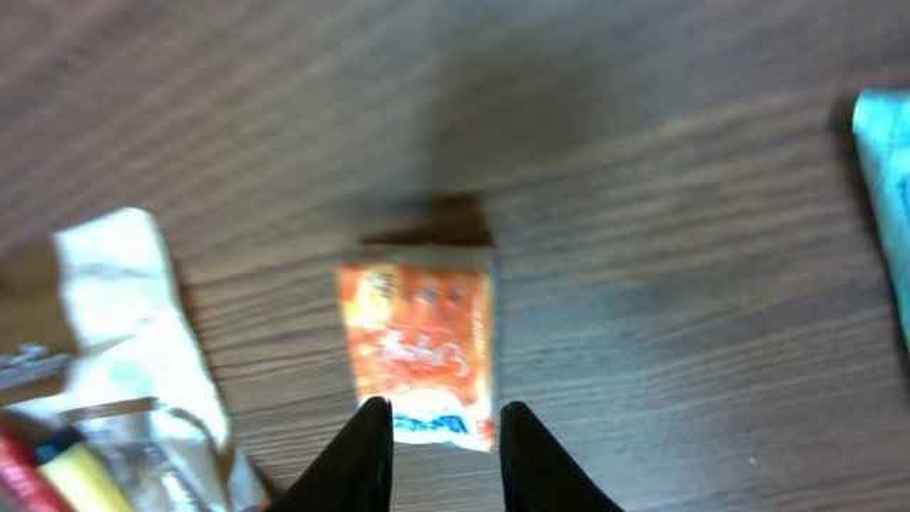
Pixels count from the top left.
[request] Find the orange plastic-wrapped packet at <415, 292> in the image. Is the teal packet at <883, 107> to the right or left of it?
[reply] right
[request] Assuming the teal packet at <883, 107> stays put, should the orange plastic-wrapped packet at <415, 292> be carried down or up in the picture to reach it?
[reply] up
